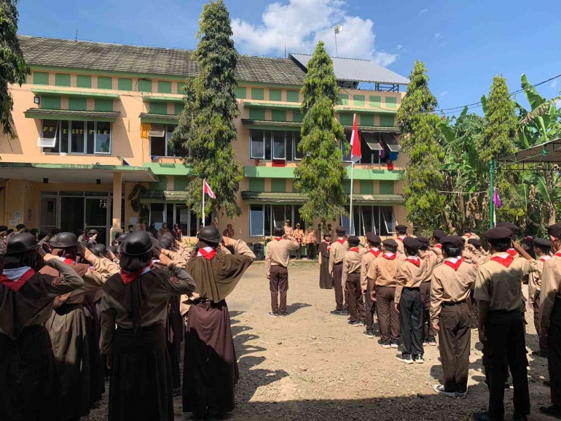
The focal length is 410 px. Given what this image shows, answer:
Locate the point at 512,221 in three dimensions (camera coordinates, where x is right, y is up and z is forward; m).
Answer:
(10.67, -0.50, 18.97)

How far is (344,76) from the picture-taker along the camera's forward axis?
22953 mm

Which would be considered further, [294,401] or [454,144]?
[454,144]

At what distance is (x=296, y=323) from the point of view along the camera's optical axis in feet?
27.8

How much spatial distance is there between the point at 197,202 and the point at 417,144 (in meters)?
10.7

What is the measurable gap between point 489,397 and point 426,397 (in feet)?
2.83

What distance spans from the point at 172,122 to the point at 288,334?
14.4 m

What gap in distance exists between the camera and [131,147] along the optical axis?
1964 centimetres

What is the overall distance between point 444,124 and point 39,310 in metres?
20.8

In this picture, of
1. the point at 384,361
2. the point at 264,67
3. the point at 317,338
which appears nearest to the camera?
the point at 384,361

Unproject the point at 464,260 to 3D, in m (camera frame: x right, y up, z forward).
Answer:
(2.38, -0.65, 5.33)

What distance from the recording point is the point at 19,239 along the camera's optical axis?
3.38 metres

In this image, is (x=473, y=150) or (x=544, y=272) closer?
(x=544, y=272)

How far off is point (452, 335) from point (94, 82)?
64.3ft

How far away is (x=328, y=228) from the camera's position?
19.2 m

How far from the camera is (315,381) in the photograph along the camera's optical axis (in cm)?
547

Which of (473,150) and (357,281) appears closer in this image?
(357,281)

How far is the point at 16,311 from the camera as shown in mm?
3275

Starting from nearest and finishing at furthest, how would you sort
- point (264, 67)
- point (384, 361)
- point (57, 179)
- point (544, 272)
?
point (544, 272)
point (384, 361)
point (57, 179)
point (264, 67)

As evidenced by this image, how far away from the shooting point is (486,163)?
19281mm

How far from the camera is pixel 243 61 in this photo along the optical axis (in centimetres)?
2483

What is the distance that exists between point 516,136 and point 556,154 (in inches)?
314

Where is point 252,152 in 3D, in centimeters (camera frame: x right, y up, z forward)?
(-143, 293, 2103)
